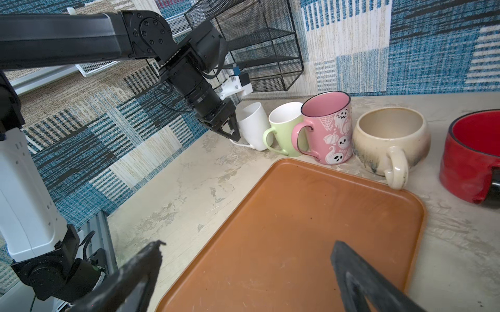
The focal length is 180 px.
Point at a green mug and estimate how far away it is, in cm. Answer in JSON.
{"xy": [283, 127], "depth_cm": 37.6}
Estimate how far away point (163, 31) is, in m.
0.279
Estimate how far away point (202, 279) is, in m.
0.300
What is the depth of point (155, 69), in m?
0.674
